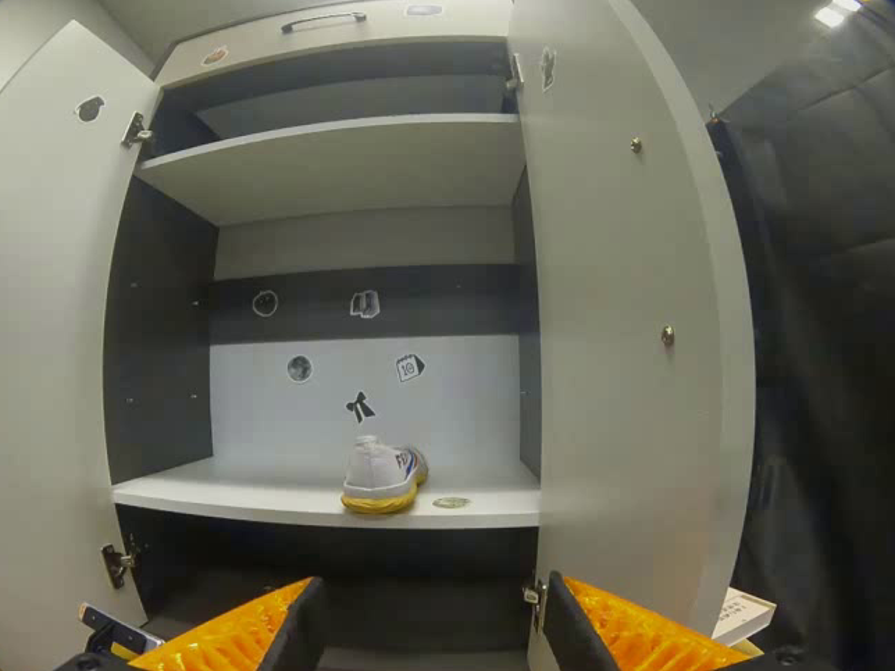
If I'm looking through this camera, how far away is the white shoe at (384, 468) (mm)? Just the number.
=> 383
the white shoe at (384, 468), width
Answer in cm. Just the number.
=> 6.6
